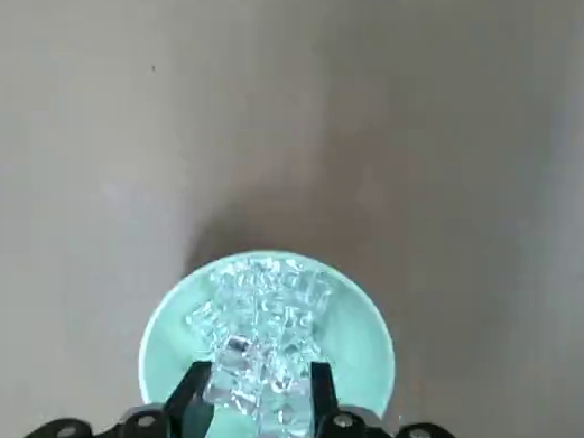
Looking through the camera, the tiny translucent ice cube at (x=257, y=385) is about 152 millimetres away.
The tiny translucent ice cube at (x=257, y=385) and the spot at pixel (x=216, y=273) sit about 99 millimetres from each other.
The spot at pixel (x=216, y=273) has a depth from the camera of 242 millimetres.
